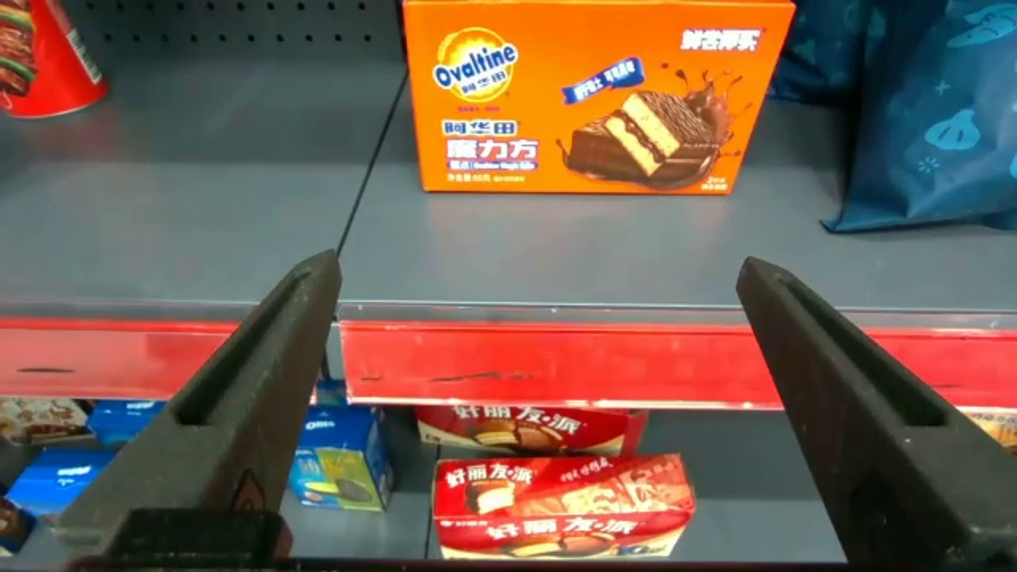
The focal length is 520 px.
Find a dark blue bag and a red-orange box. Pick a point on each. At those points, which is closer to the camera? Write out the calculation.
Dark blue bag: at (930, 112), depth ≈ 24.3 cm
Red-orange box: at (564, 501), depth ≈ 47.2 cm
Compare the depths: 24.3 < 47.2
Answer: dark blue bag
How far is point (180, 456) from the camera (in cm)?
6.9
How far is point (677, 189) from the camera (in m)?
0.291
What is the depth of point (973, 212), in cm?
24.7
